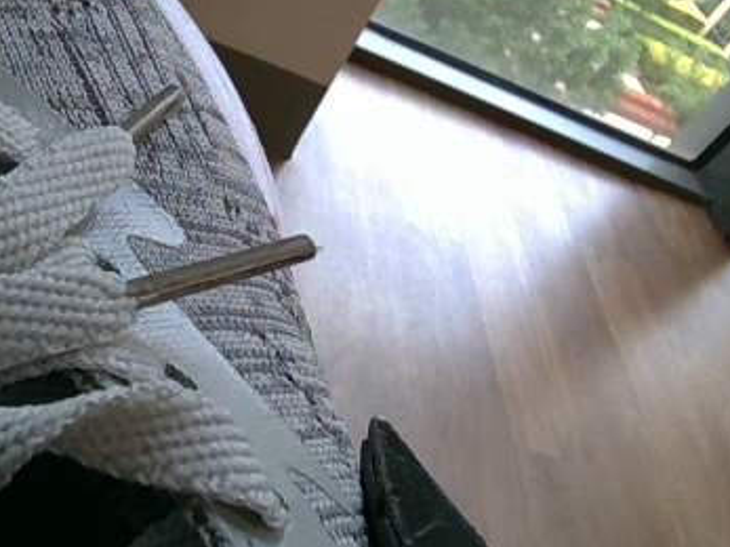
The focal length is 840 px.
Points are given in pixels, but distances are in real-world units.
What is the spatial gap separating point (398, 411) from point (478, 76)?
61.1 centimetres

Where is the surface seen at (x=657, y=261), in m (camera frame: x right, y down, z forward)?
(0.425, -0.017, 1.271)

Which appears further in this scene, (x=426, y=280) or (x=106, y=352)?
(x=426, y=280)

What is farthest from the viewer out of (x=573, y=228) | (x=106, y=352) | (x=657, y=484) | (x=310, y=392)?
(x=573, y=228)

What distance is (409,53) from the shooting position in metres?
1.19

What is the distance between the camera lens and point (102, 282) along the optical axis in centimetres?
7.2

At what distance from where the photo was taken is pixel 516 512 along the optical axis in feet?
2.68

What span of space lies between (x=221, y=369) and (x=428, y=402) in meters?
0.78

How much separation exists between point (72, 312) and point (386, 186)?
0.98m

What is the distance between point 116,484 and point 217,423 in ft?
0.04

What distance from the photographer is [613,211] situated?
1304 millimetres

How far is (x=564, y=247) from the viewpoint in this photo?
1164 millimetres

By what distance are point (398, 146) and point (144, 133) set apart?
1.03m

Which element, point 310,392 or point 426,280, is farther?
point 426,280

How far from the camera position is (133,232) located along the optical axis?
0.293 feet

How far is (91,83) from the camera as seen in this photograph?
0.345 ft

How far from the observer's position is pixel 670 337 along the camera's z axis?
3.780 feet

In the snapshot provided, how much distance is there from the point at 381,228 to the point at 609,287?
356 millimetres

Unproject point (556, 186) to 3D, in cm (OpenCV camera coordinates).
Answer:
(28.0, -12.9, 126.5)

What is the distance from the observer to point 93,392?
6.6 cm

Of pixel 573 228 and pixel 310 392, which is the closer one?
pixel 310 392

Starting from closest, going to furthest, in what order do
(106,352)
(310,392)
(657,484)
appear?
(106,352), (310,392), (657,484)

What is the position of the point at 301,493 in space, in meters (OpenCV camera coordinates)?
(-0.006, 0.020, 0.077)
